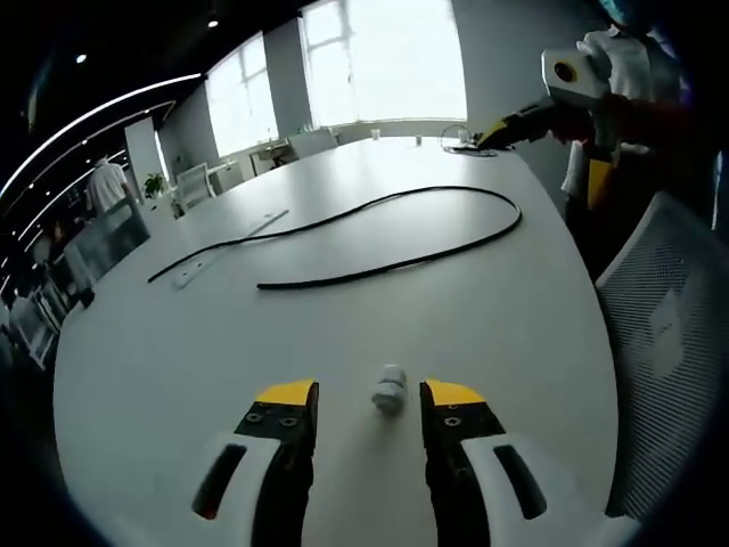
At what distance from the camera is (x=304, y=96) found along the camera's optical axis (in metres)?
2.46

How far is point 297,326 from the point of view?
230mm

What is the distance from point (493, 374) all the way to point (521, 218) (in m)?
0.33

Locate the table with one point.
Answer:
(172, 377)

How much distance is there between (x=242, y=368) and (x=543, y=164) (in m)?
2.48

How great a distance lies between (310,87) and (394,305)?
332.2cm

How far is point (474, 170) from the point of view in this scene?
26.37 inches

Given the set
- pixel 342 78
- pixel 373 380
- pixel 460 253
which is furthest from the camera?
pixel 342 78

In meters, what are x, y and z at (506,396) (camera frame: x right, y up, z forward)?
(0.104, -0.092, 0.145)

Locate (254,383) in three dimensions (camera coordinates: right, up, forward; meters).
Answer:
(-0.100, -0.094, 0.178)

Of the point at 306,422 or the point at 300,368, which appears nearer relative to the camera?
the point at 306,422

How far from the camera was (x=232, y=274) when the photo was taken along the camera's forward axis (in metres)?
0.33

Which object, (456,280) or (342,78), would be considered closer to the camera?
(456,280)

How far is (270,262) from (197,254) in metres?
0.22

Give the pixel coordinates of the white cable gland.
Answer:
(390, 389)

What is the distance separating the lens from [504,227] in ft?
1.14

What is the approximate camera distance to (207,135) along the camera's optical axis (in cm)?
372.2

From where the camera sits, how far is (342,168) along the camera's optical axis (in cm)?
83.5

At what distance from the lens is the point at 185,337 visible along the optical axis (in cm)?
22.4
